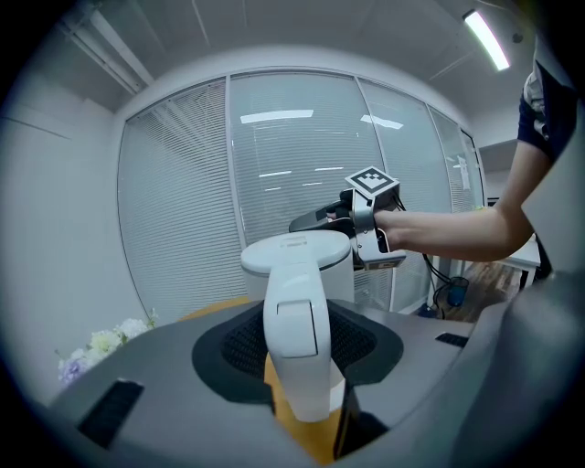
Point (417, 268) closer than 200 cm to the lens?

Yep

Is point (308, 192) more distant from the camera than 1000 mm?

Nope

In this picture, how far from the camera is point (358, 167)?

84.8 cm

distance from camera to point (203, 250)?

76.1 cm

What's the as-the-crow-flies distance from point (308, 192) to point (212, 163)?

62.7 cm

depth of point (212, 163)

72.8 cm

